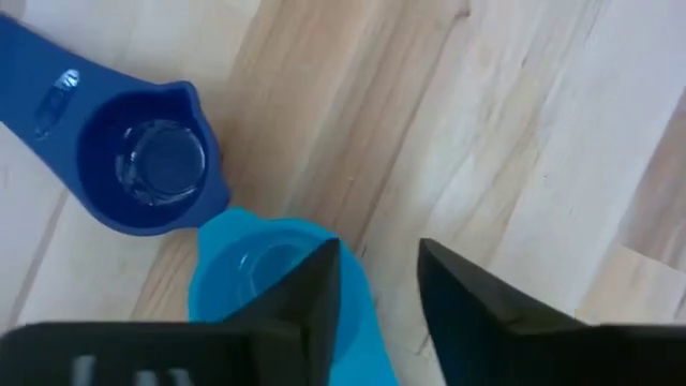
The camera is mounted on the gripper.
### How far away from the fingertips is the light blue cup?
4.7 centimeters.

